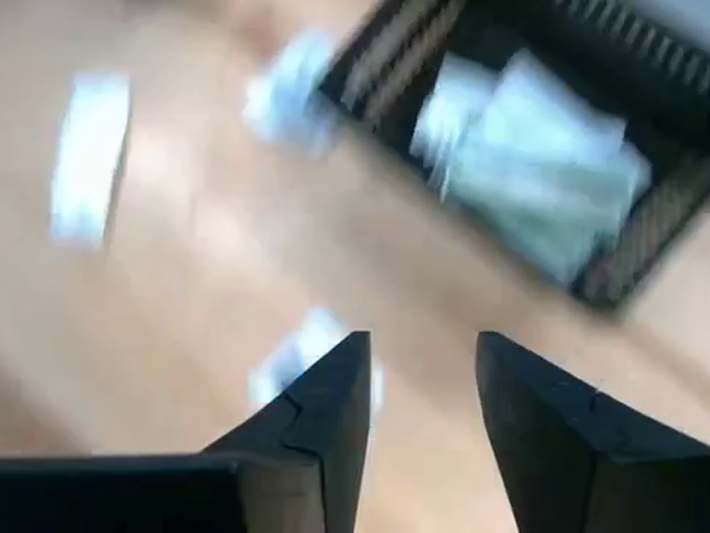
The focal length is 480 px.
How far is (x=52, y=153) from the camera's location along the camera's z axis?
11.34 inches

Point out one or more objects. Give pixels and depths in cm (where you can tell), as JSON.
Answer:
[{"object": "black mesh basket", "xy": [672, 208]}, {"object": "packet", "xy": [299, 356], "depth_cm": 24.2}]

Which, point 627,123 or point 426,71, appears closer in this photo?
point 627,123

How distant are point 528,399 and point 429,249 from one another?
0.161 meters

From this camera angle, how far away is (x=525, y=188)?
0.688 feet

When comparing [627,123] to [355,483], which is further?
[627,123]

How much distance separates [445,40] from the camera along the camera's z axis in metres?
0.239

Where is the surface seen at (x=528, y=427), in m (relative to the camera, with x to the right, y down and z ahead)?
(0.028, 0.026, 0.075)

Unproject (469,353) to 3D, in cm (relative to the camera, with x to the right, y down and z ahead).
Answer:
(5.4, 4.1, 22.3)

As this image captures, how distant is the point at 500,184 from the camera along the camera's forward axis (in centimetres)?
21.2

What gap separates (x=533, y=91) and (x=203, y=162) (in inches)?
6.89

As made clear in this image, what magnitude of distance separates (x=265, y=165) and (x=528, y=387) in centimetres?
21.1

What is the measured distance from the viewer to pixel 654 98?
0.201 meters

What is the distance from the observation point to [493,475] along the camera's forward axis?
21.5 cm

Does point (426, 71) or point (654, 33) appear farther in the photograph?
point (426, 71)

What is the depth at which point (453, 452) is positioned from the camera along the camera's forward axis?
0.220 meters

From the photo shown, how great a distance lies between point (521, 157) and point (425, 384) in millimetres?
114

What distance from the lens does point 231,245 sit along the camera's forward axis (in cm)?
25.7
